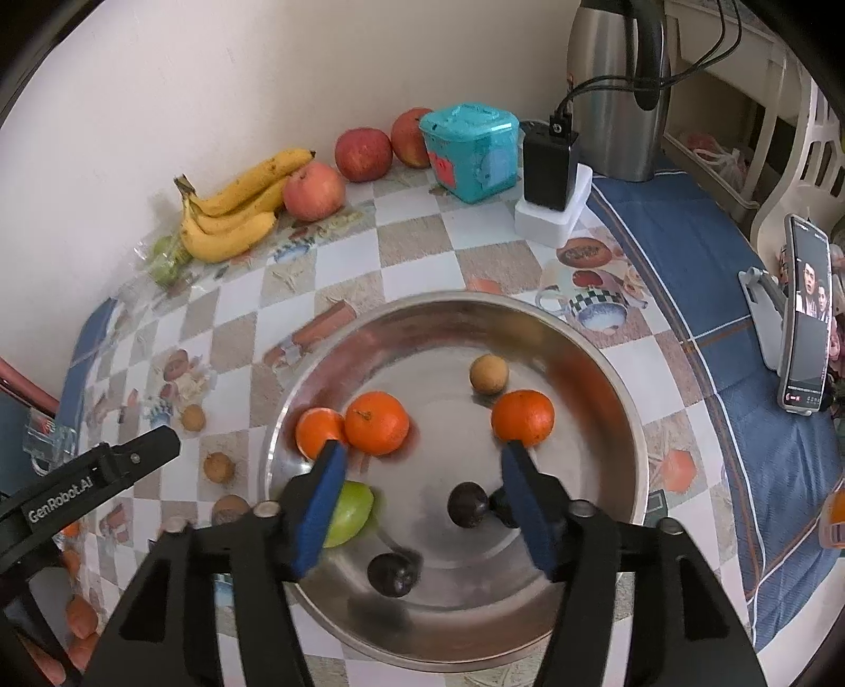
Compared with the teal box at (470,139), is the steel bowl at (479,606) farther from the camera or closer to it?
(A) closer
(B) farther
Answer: A
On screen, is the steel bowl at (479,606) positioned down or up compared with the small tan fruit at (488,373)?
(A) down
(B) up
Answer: A
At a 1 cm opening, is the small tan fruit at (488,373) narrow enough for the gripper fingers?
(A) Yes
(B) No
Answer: B
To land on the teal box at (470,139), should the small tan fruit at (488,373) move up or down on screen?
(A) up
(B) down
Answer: A
